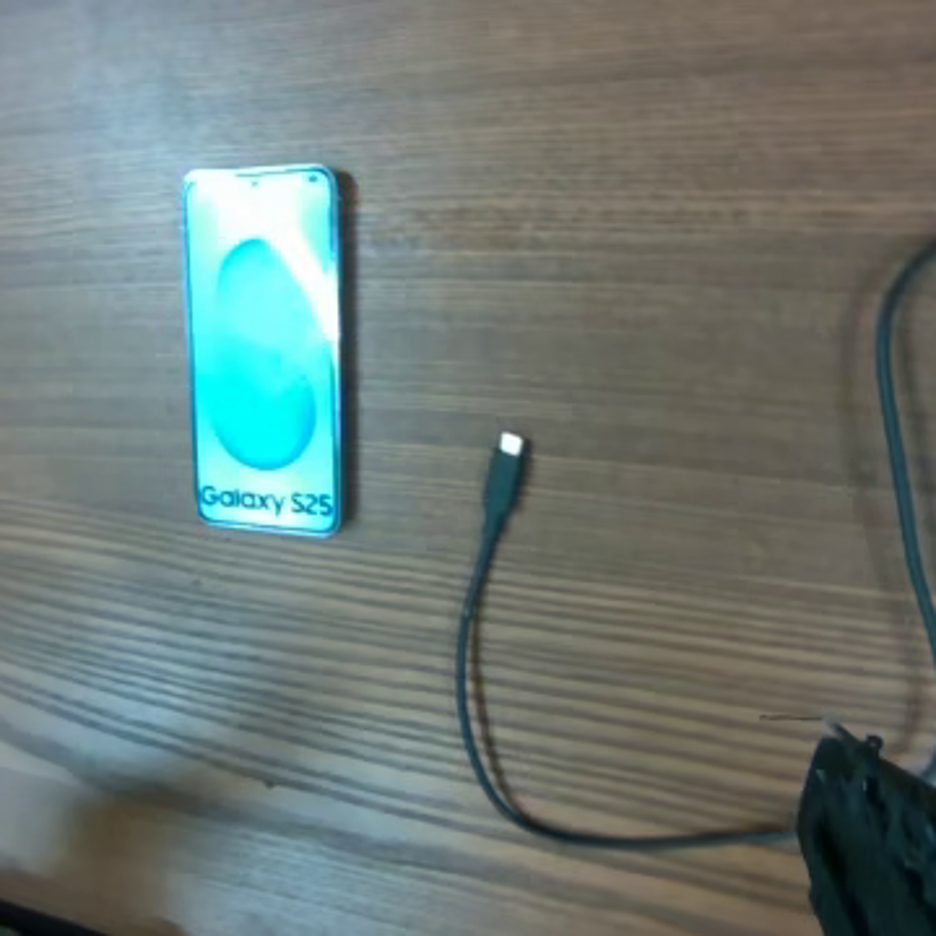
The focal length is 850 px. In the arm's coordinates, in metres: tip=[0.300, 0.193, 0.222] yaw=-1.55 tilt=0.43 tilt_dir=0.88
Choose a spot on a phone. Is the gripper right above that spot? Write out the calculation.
Phone: at (263, 235)
Going straight down, the gripper lands at: (604, 471)
Offset right in the picture ≈ -0.137 m
Offset up in the picture ≈ 0.089 m
Picture right, in the arm's axes = (cos(yaw), sin(yaw)) = (cos(-1.55), sin(-1.55)) = (0.021, -1.000)
Picture up, in the arm's axes = (-sin(yaw), cos(yaw)) = (1.000, 0.021)
Move = offset right * picture right + offset up * picture up = -0.137 * (0.021, -1.000) + 0.089 * (1.000, 0.021) = (0.086, 0.139) m
New position = tip + move = (0.300, 0.193) + (0.086, 0.139) = (0.386, 0.332) m
Distance to move = sqrt(0.086^2 + 0.139^2) = 0.163 m
Lined up (within 0.02 m)? 0.163 >= 0.02, so no
